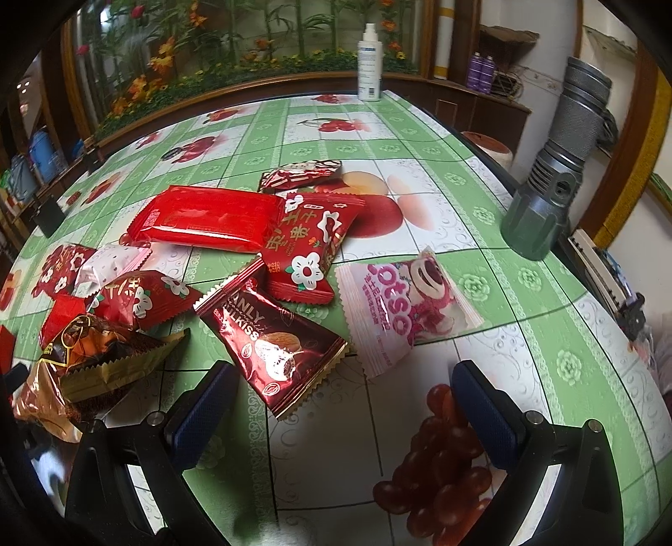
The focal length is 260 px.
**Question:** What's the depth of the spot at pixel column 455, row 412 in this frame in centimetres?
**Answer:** ~9.9 centimetres.

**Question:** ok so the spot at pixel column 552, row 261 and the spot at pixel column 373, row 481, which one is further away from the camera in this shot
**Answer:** The spot at pixel column 552, row 261.

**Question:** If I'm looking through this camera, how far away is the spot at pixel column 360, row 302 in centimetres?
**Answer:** ~11.0 centimetres.

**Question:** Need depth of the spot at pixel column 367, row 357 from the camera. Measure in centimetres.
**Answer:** ~10.3 centimetres.

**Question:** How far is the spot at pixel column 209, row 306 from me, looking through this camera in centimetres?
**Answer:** ~11.5 centimetres.

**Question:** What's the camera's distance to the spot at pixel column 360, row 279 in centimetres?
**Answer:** ~11.3 centimetres.

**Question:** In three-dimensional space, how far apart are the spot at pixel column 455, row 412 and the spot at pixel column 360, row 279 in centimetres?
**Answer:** ~7.5 centimetres.

